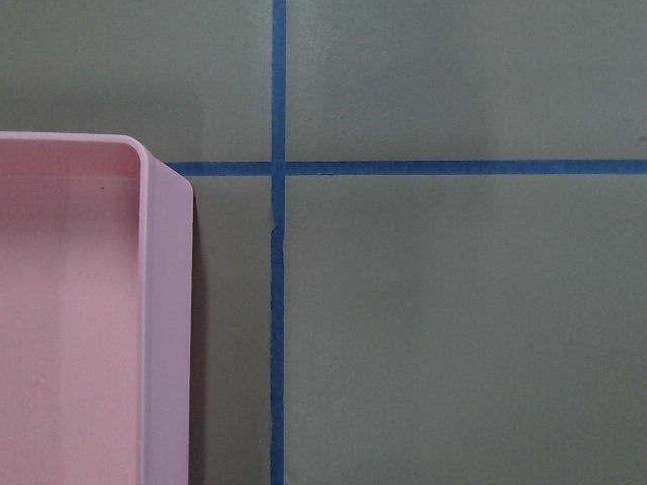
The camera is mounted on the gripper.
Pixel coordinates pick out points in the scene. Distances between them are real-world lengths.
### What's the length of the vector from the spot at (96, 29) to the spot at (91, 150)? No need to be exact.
Roughly 14 cm in a straight line.

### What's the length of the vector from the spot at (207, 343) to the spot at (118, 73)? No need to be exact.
Roughly 21 cm in a straight line.

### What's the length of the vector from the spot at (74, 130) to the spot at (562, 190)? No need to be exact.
Roughly 37 cm in a straight line.

